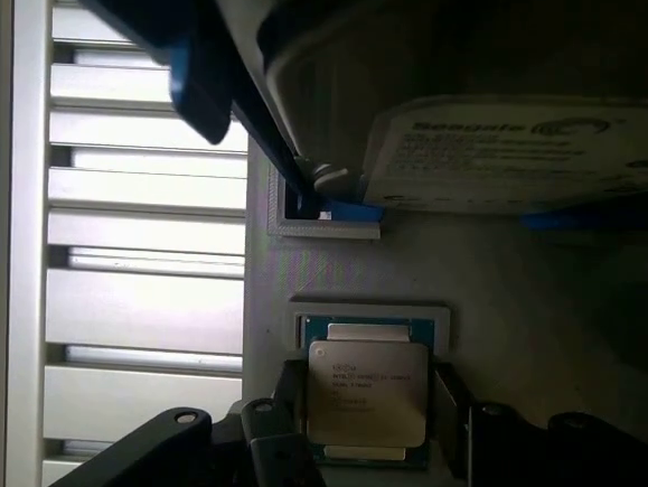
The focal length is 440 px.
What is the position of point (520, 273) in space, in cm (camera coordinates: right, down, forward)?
(7.3, 1.1, 16.1)

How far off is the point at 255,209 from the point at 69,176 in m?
0.078

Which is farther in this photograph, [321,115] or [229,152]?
[229,152]

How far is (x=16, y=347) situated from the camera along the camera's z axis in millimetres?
179

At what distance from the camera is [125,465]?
0.260 ft

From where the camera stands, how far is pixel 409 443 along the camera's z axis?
0.147 meters

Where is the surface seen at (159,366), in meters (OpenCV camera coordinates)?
(-0.067, 0.050, 0.178)

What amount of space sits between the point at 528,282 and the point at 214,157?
12.8 cm

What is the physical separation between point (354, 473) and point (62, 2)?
211 millimetres

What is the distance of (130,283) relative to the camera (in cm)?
17.6

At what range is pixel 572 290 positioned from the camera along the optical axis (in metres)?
0.160

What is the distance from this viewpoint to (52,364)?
180 mm

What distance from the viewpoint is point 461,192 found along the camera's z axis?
10.4cm

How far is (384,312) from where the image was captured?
15.5 cm

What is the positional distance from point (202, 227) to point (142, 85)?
2.37 inches

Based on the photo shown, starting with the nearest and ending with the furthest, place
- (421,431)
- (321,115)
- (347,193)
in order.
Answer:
(321,115), (347,193), (421,431)

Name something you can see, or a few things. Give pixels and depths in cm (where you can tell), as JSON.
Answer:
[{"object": "Seagate hard drive", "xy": [510, 156]}, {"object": "cpu", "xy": [367, 389], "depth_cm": 14.9}]

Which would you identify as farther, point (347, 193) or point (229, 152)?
point (229, 152)
